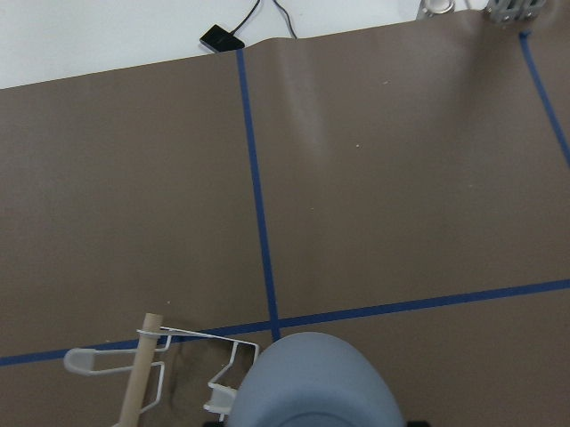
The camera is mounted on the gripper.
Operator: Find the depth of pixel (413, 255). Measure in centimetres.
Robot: Roughly 49.0 cm
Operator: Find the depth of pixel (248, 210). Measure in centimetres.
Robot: Roughly 52.7 cm
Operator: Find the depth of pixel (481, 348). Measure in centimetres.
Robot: Roughly 45.4 cm
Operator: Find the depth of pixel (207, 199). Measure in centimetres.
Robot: Roughly 53.8 cm
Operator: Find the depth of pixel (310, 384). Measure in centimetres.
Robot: Roughly 14.9 cm
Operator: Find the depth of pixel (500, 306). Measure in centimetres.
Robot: Roughly 46.4 cm
